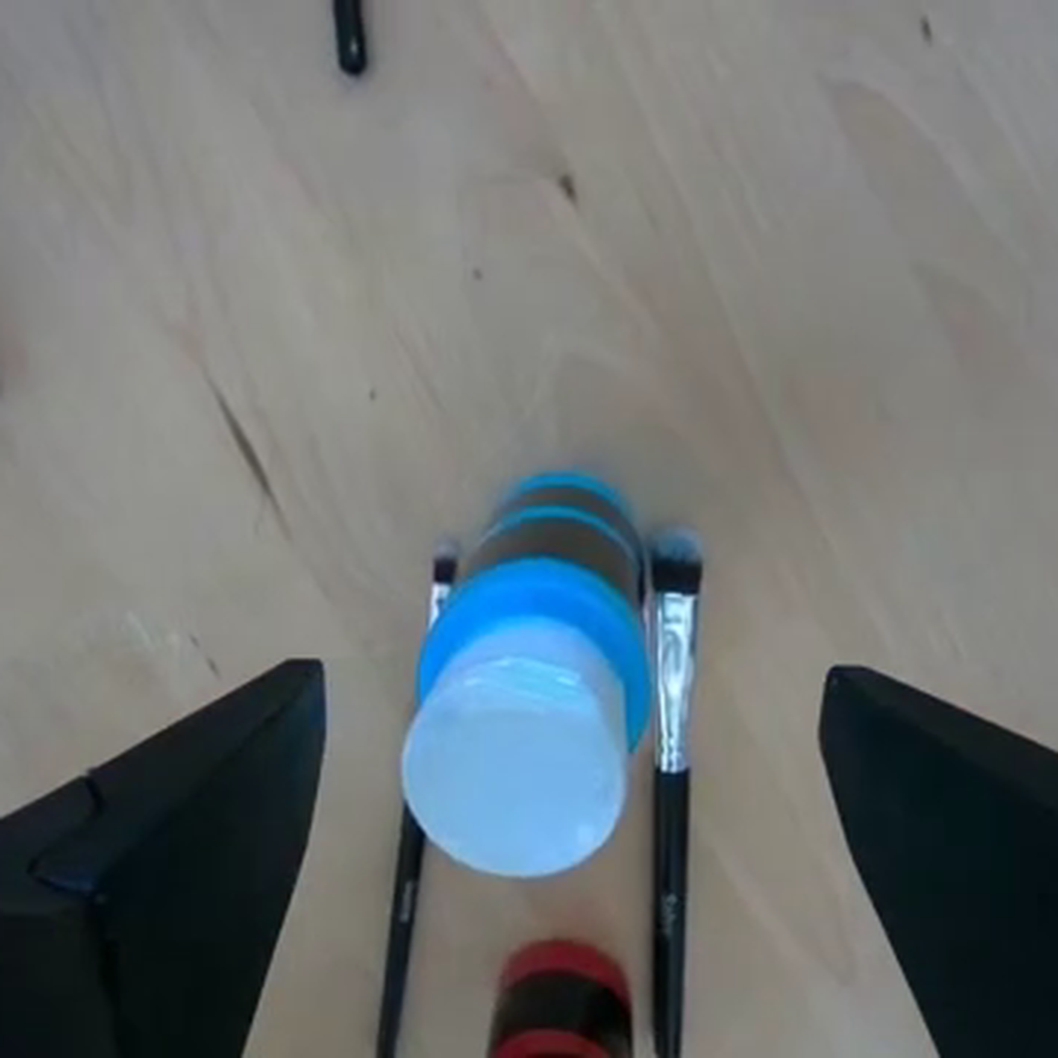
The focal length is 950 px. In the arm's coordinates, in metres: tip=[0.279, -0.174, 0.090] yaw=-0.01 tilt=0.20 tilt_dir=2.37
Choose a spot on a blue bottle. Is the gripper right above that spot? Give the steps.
Blue bottle: pixel (518, 747)
Going straight down, the gripper lands at: (570, 703)
Offset right in the picture ≈ -0.006 m
Offset up in the picture ≈ -0.006 m
Picture right, in the arm's axes = (cos(yaw), sin(yaw)) = (cos(-0.01), sin(-0.01)) = (1.000, -0.010)
Picture up, in the arm's axes = (-sin(yaw), cos(yaw)) = (0.010, 1.000)
Move = offset right × picture right + offset up × picture up = -0.006 × (1.000, -0.010) + (-0.006) × (0.010, 1.000) = (-0.006, -0.006) m
Goal = tip + move = (0.279, -0.174) + (-0.006, -0.006) = (0.273, -0.180) m
Length of the move = √((-0.006)² + (-0.006)²) = 0.008 m
Lined up (within 0.02 m)? 0.008 < 0.02, so yes
